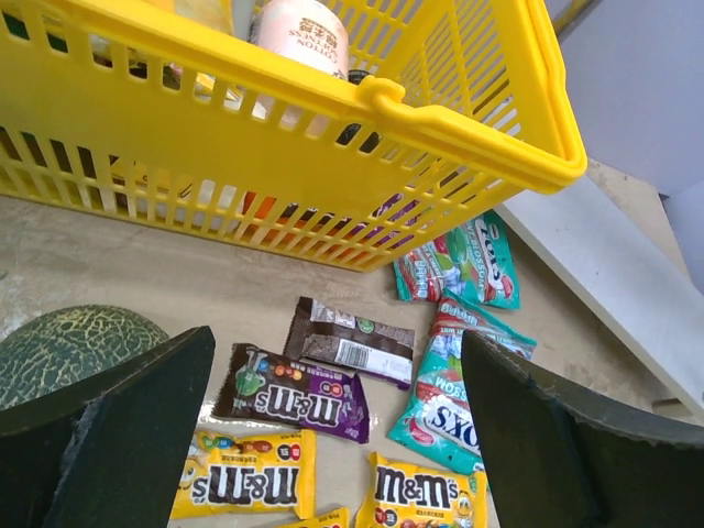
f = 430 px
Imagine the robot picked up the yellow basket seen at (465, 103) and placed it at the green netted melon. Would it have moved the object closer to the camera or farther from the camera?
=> closer
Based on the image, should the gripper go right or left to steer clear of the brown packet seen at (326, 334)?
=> right
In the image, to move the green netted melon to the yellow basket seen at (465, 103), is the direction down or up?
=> up
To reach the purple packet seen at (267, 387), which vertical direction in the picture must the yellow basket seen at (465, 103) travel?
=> down
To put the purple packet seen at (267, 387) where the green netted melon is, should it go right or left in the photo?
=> left
